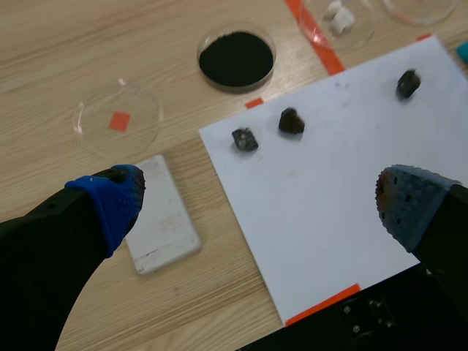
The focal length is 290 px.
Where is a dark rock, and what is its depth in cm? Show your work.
Position in the image: (291, 123)
Edges: (281, 118), (304, 123)
Size in pixels = sqrt((304 - 281)^2 + (123 - 118)^2) = 24 px
Physical size: about 2.4 cm
Distance from the camera = focal length * physical size / size in pixels = 290 * 2.4 / 24 = 29.0 cm
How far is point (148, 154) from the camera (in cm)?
30.0
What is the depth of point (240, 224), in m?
0.278
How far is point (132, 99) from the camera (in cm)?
31.9
